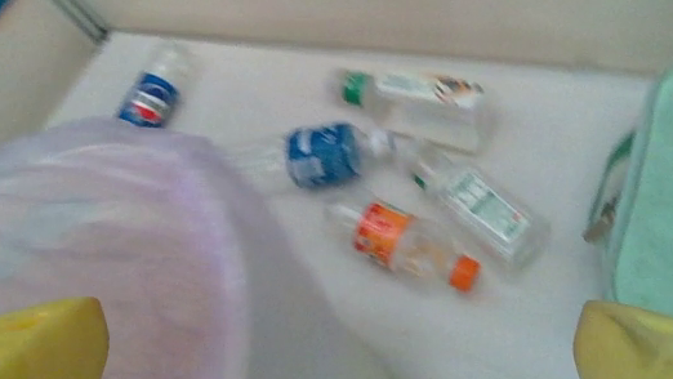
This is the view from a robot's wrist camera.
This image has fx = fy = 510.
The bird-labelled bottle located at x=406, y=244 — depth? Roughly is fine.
approximately 48 centimeters
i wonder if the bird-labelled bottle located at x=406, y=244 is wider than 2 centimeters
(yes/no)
yes
